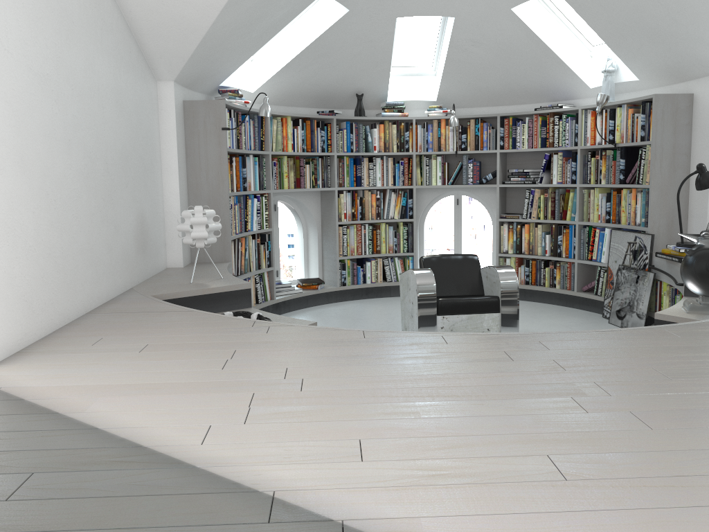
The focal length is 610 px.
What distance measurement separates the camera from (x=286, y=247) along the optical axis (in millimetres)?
27724

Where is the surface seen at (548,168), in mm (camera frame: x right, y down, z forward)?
(2081, -845, 6576)

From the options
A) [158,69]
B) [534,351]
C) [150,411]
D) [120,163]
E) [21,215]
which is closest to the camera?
[150,411]

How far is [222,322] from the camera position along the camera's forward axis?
3.06 m

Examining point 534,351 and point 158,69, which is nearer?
point 534,351

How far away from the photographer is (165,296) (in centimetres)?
386

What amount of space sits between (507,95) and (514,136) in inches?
20.1

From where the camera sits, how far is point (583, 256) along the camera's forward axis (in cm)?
626

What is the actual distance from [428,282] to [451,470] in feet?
10.8

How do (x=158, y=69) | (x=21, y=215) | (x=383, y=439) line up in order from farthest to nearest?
(x=158, y=69), (x=21, y=215), (x=383, y=439)

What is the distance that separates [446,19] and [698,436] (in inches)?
216

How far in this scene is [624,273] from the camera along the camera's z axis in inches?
220

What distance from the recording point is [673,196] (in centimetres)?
534

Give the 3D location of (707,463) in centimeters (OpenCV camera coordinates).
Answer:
(86, 53, 150)

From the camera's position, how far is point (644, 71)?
557 cm

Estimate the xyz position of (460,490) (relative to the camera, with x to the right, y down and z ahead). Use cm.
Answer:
(24, 55, 140)

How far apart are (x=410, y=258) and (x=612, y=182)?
2.33 m

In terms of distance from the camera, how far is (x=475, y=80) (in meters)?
6.73

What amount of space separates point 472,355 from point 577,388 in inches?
18.7

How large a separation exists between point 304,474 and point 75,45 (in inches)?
109

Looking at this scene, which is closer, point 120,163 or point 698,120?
point 120,163

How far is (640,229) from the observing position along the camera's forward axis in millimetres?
5509

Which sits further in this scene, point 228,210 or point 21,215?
point 228,210
